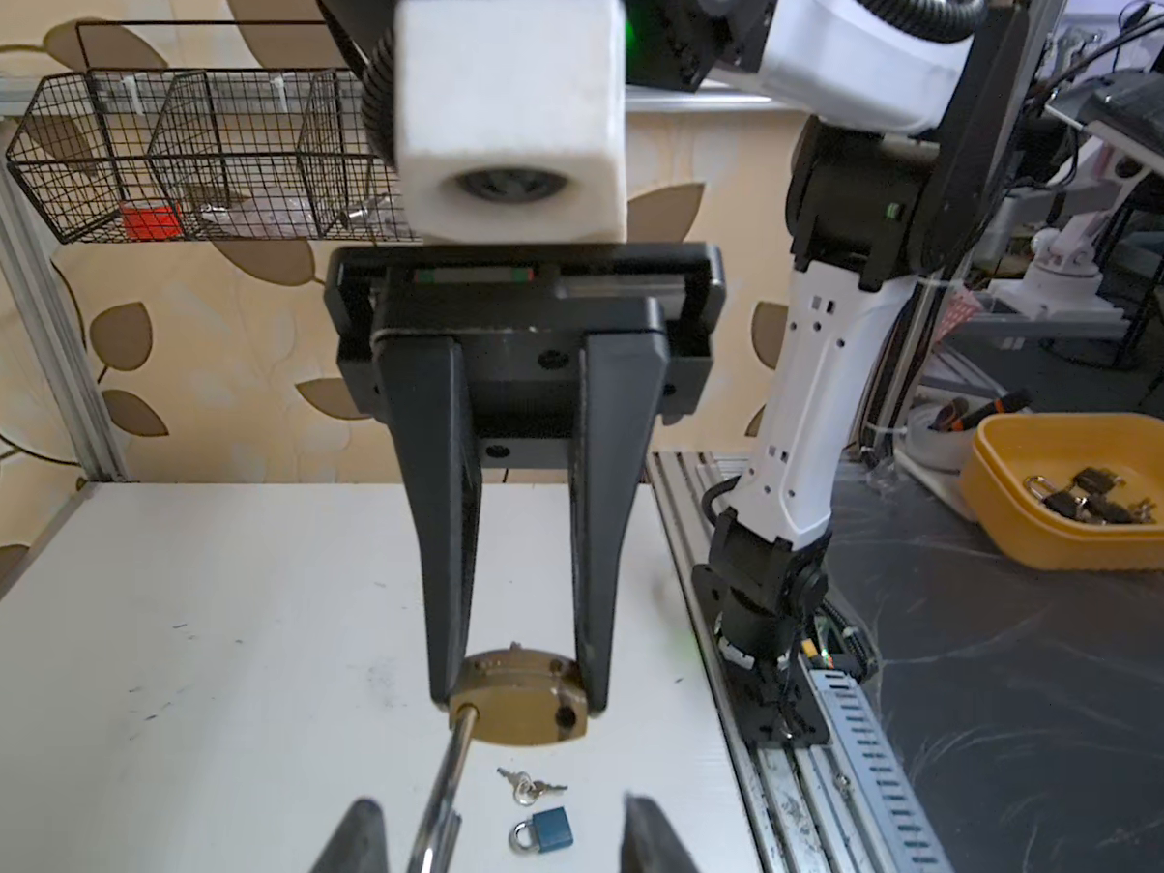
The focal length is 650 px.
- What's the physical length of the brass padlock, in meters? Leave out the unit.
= 0.029
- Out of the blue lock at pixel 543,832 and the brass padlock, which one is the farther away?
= blue lock
